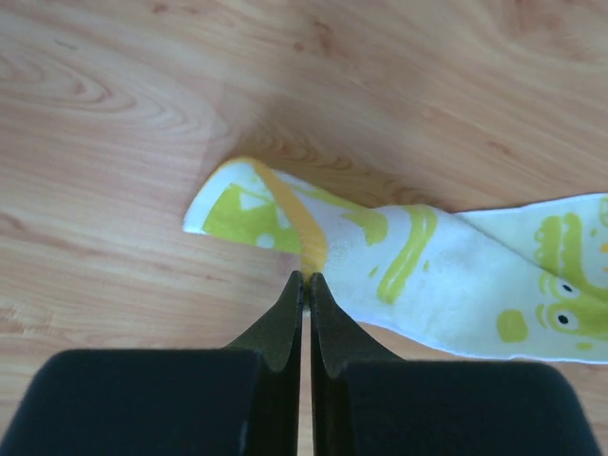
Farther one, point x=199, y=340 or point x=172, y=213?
Point x=199, y=340
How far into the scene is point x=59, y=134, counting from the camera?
10.2 in
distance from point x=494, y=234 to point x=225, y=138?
10.4 in
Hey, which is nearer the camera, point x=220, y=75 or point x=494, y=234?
Point x=220, y=75
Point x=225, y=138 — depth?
11.1 in
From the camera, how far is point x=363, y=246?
10.9 in
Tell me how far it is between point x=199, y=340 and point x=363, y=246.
7.1 in
